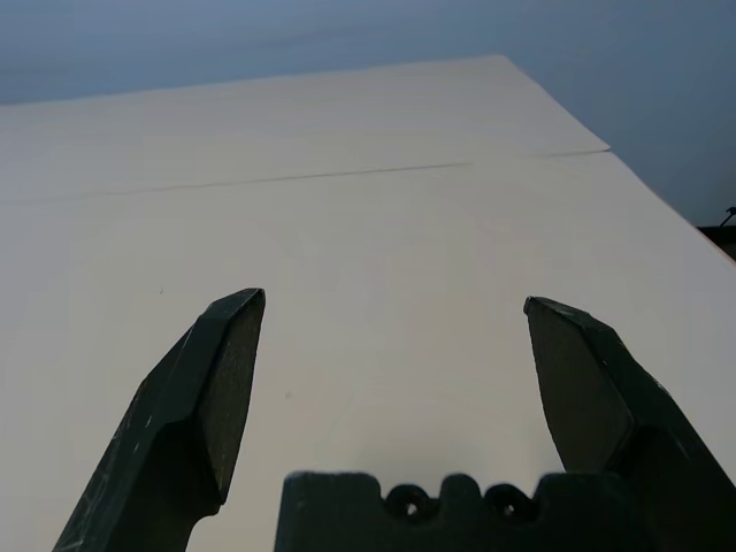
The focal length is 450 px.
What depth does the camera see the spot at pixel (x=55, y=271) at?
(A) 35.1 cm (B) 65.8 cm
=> A
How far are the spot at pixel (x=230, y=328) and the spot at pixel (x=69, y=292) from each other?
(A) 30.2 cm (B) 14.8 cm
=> A
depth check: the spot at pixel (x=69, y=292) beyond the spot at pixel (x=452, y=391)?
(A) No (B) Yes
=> B
